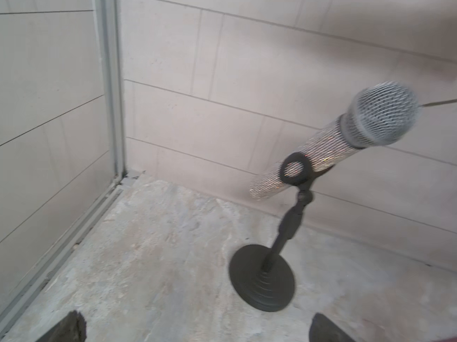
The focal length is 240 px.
(1) For the next grasp on the black stand seen at (262, 277), shift left or shift right?
Solution: right
(2) To aim at the microphone seen at (378, 118), where should the TCP go, across and up or down?
Solution: right: 6.1 in; up: 1.8 in
(3) Distance of the microphone seen at (378, 118) from the lens?
Solution: about 7.8 in
